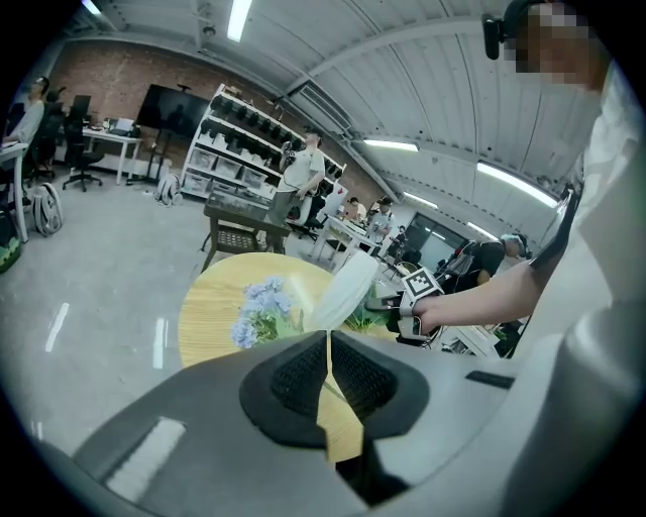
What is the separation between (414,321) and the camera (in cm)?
30.2

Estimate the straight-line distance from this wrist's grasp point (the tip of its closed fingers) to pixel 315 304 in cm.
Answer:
33.5

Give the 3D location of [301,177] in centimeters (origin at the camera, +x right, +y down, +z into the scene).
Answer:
(-27.2, -89.1, 158.4)

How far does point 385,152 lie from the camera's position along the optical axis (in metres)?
3.437

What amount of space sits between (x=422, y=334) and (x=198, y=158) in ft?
10.689

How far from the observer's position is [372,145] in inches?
133.29

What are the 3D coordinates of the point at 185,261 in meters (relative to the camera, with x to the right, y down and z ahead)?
(-1.338, 0.042, 1.152)

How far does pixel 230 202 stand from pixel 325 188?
2832mm

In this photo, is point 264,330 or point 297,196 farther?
point 297,196

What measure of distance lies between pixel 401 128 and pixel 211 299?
3.539 m

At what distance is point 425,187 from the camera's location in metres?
3.772

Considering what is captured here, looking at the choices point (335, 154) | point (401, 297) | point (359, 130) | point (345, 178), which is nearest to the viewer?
point (401, 297)

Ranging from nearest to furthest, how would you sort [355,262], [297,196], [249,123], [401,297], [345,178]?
[355,262], [401,297], [297,196], [249,123], [345,178]

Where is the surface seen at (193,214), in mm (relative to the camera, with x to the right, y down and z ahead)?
(-2006, -640, 1845)

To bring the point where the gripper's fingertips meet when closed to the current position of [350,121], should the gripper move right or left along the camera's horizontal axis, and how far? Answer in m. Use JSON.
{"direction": "right", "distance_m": 0.537}

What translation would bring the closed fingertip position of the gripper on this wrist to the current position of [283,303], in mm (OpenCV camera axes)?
(-81, 27, 140)

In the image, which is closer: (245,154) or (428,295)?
(428,295)

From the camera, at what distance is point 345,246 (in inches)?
89.50

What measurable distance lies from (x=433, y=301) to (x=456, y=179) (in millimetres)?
3871

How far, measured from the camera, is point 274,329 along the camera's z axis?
0.214 metres

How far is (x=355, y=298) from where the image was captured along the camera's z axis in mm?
273

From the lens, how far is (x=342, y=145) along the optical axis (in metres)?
3.514

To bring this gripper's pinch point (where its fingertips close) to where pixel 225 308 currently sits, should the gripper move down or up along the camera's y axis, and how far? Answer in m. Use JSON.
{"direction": "down", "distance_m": 0.050}

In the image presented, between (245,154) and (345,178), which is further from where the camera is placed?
(345,178)

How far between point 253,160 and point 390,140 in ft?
8.247

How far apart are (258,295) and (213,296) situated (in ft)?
0.381

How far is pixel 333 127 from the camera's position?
2.922 meters
